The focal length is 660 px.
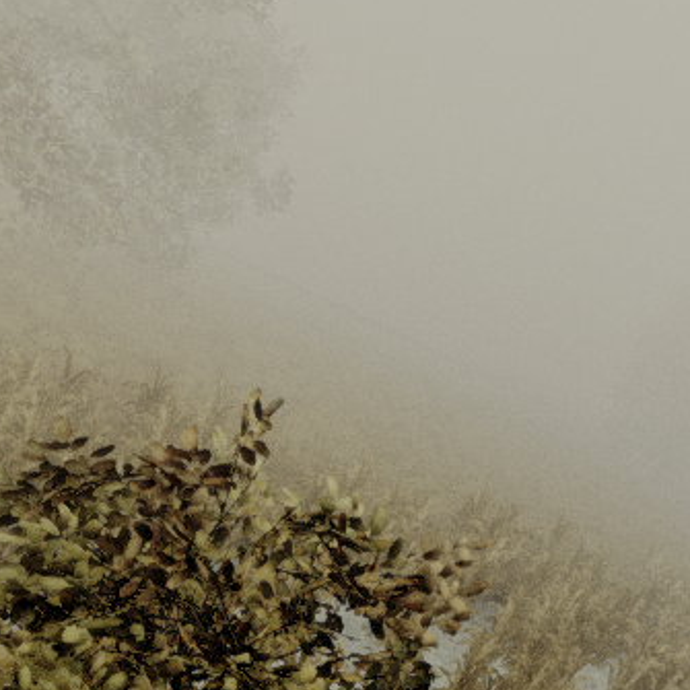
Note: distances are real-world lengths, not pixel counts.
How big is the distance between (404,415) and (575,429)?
33667 millimetres

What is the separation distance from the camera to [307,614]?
430cm

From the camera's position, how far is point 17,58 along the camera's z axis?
15.0m

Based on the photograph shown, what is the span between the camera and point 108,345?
674 inches

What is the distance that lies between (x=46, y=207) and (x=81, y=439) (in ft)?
58.1

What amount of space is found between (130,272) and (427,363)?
26892 millimetres

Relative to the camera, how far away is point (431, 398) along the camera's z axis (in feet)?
110

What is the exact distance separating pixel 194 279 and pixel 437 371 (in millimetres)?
20069

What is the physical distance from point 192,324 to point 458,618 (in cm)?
1956

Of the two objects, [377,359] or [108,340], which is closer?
[108,340]

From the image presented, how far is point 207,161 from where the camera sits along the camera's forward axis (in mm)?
18475

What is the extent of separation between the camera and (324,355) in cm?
2952

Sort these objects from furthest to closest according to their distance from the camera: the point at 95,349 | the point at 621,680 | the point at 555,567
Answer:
the point at 95,349, the point at 555,567, the point at 621,680

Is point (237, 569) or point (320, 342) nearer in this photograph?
point (237, 569)

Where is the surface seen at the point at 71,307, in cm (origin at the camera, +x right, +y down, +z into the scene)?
(-735, -79, 1901)

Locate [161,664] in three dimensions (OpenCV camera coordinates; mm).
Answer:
(-1064, 1860, 3639)

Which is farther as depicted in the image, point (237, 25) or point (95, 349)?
point (237, 25)

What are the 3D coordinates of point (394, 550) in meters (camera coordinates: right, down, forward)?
(0.32, 1.32, 4.02)

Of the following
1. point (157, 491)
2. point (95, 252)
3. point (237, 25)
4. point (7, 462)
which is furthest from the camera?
point (95, 252)

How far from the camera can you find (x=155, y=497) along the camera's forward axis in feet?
13.0

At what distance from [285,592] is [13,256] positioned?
62.9 ft
